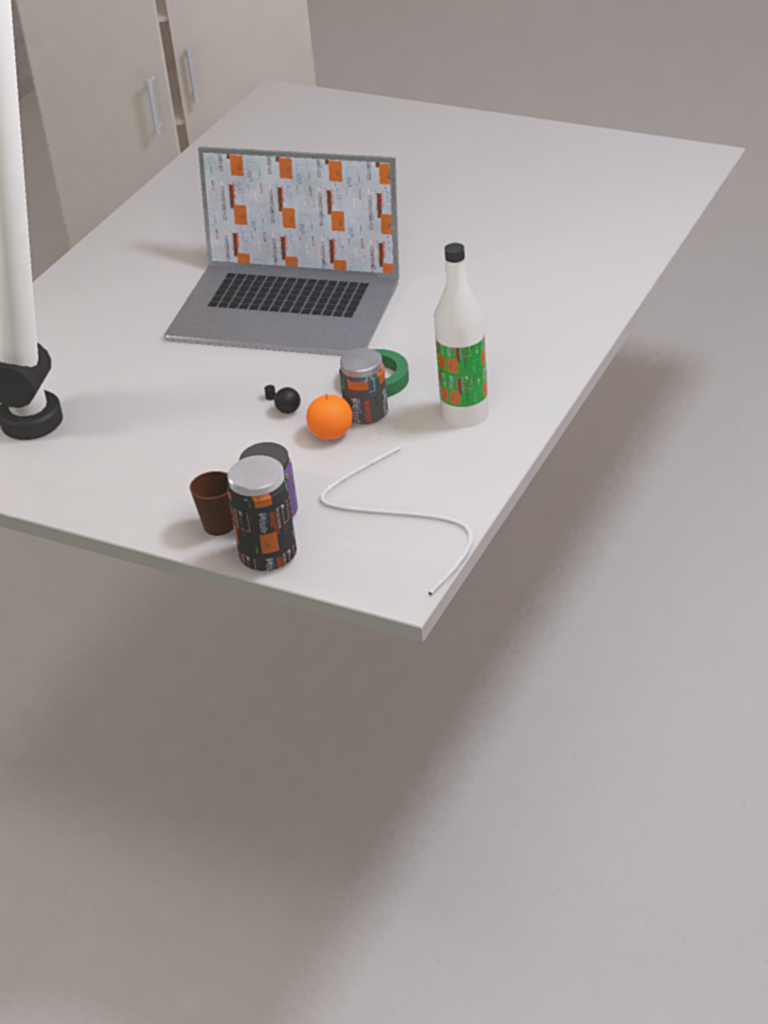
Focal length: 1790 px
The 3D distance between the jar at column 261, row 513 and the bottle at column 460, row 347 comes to 0.4 m.
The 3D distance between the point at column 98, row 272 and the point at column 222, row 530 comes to 0.8 m.
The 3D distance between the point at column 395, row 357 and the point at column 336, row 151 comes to 0.8 m.
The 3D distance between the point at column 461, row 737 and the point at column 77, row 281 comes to 1.1 m.
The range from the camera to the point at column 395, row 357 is 2.9 m.
